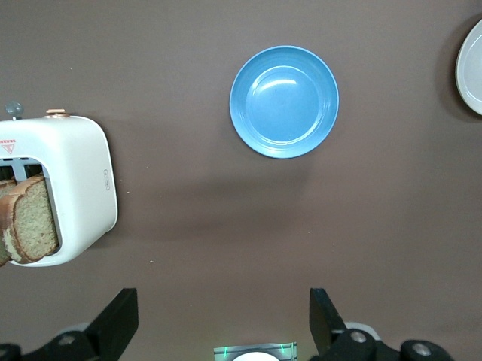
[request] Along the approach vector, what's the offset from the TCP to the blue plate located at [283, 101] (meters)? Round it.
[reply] The blue plate located at [283, 101] is 0.40m ahead.
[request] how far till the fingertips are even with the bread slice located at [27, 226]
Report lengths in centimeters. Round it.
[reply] About 21cm.
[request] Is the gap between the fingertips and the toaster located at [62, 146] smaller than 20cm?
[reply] no
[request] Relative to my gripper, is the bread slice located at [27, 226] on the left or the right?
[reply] For the bread slice located at [27, 226], it's left.
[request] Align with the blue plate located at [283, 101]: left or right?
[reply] Right, that's it.
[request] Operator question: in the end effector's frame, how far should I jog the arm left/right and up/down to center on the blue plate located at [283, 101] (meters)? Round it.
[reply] Move the gripper 0.08m right and 0.18m up.
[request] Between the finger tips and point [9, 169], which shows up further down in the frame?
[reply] In the frame, the finger tips appear further down.
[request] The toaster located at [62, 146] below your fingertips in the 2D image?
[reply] No.
